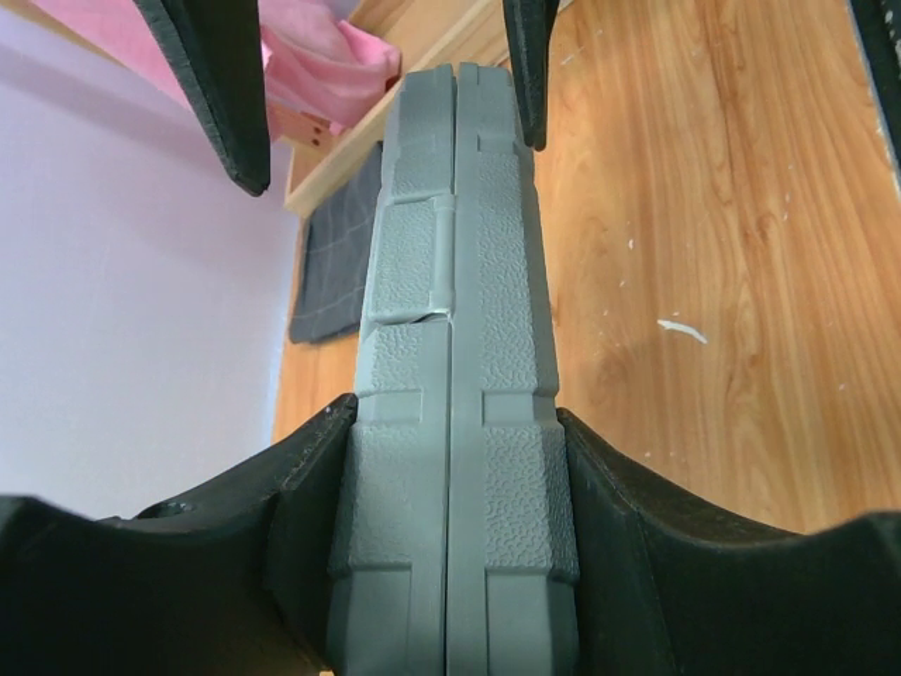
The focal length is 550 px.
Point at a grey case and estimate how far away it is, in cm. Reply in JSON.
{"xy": [455, 566], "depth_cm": 9.6}
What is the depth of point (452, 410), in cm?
11.2
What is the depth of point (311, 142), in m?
0.794
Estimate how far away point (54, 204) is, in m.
0.658
